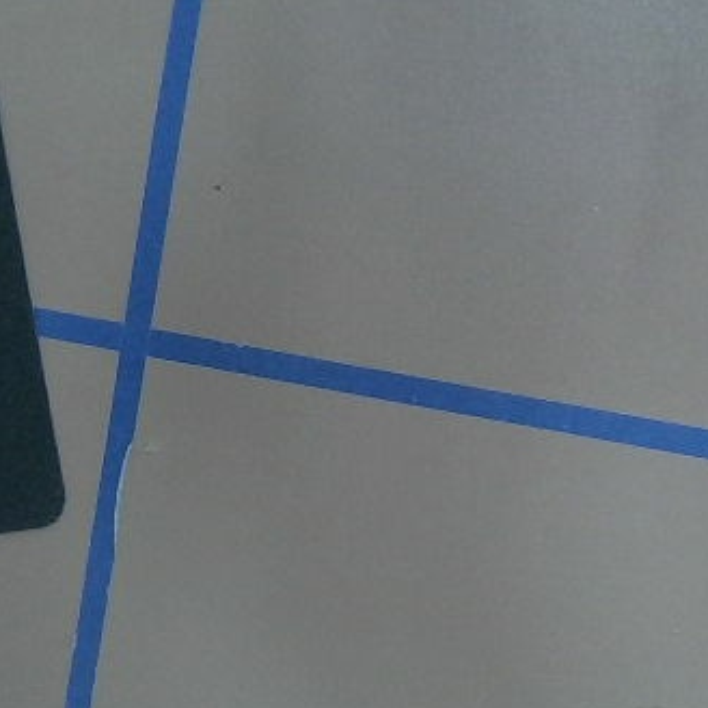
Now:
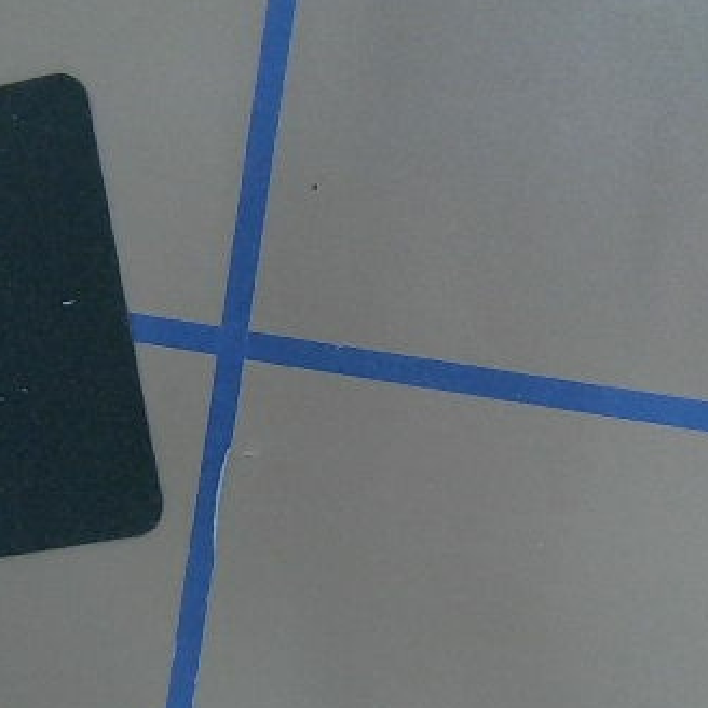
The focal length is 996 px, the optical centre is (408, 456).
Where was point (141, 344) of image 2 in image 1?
[45, 339]
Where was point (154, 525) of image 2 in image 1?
[56, 518]
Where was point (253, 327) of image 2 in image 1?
[156, 324]
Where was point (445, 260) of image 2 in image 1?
[345, 263]
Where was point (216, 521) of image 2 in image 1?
[117, 515]
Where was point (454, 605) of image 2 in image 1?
[348, 602]
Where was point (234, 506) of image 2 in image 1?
[135, 500]
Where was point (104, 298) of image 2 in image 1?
[9, 292]
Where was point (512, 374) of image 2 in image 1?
[408, 377]
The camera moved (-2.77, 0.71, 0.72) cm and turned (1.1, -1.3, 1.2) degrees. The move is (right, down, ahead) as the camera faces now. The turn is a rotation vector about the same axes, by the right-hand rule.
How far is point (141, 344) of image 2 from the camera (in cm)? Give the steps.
Same point in image 1: (45, 339)
Lens distortion: small
With the camera's turn undone = (45, 339) rotated by (-1.1, 1.3, -1.2) degrees = (69, 367)
Parallax in x = 69 - 141 = -72 px
Pixels from centre = 69 - 408 = -339 px
Depth = (focal length × move right - pixels from centre × move ahead) / parallax = (996 × (-2.77) - (-339) × 0.72) / (-72) = (-2758.92 - (-244.08)) / (-72) = -2514.84 / (-72) = 34.9 cm
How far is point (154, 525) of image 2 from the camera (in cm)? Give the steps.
Same point in image 1: (56, 518)
Lens distortion: small
With the camera's turn undone = (56, 518) rotated by (-1.1, 1.3, -1.2) degrees = (82, 544)
Parallax in x = 82 - 154 = -72 px
Pixels from centre = 82 - 408 = -326 px
Depth = (focal length × move right - pixels from centre × move ahead) / parallax = (996 × (-2.77) - (-326) × 0.72) / (-72) = (-2758.92 - (-234.72)) / (-72) = -2524.2 / (-72) = 35.1 cm
